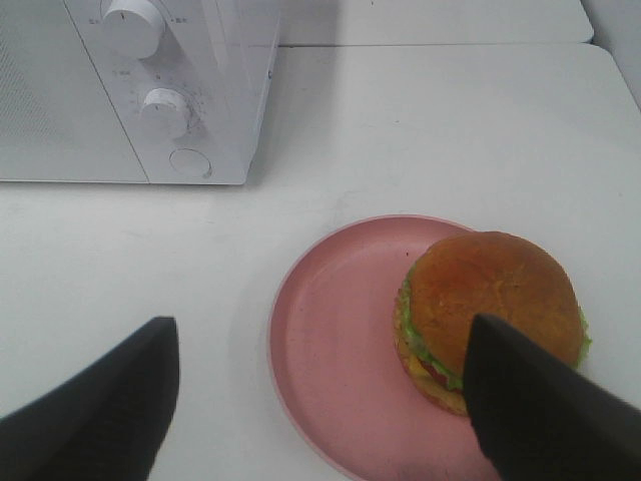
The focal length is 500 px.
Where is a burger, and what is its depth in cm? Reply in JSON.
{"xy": [491, 302], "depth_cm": 28.6}
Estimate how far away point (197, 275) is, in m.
0.429
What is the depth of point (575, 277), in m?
0.414
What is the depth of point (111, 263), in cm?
44.0
